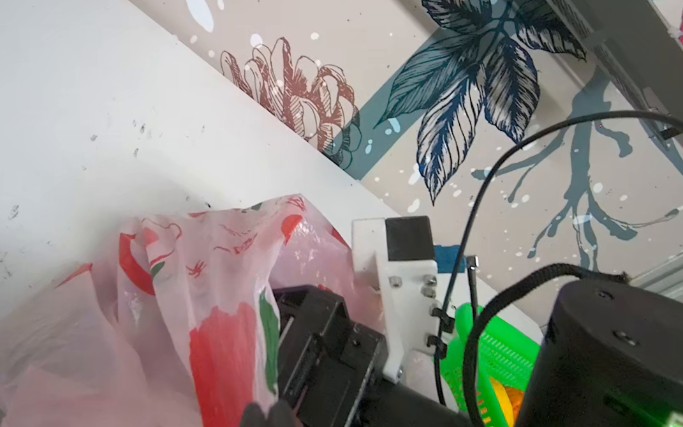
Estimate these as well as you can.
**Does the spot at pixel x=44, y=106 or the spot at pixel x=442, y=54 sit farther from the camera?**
The spot at pixel x=442, y=54.

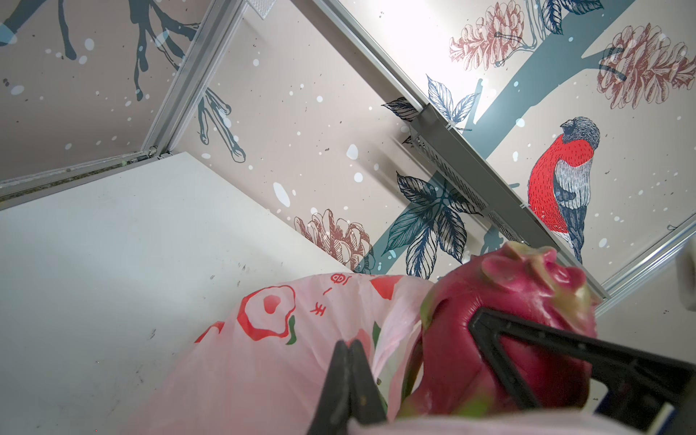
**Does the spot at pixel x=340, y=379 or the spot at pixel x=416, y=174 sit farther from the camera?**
The spot at pixel x=416, y=174.

